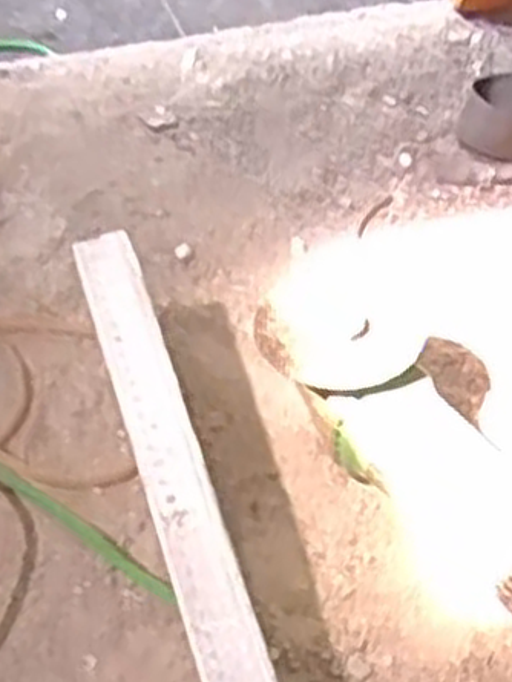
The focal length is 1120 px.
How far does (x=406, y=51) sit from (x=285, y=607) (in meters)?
0.558

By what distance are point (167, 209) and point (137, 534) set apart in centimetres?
29.5

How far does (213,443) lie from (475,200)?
31.0cm

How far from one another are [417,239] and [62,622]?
387 millimetres

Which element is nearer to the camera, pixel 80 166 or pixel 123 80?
pixel 80 166

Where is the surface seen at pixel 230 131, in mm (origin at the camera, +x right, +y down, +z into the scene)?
(-19, -166, 927)

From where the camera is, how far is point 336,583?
63.2 centimetres

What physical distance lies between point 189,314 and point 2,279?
0.136 metres

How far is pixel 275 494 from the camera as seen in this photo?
678 mm

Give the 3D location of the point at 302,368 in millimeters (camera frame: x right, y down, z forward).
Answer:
(27, 16, 646)

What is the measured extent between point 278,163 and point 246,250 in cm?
10.6

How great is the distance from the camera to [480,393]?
2.363ft

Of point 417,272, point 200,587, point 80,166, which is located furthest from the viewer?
point 80,166

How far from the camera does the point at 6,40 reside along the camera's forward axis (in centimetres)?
127.9

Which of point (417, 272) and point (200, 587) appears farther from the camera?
point (417, 272)

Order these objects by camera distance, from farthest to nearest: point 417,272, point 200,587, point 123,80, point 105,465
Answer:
point 123,80 → point 417,272 → point 105,465 → point 200,587

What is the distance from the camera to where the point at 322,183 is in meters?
0.877

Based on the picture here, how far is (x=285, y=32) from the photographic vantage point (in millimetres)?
1025

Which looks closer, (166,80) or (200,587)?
(200,587)

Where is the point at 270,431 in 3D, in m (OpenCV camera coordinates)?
(0.009, 0.058, 0.713)

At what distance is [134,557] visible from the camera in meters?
0.649

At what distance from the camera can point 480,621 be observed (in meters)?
0.603

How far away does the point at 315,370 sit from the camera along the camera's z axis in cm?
64.8
